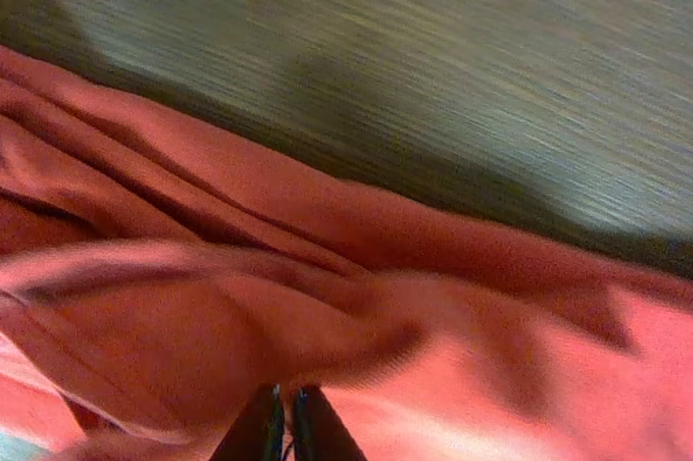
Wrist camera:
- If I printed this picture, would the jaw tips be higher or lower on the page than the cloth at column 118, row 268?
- lower
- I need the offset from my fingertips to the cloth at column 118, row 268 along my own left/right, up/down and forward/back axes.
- 49 mm left, 11 mm up and 43 mm forward
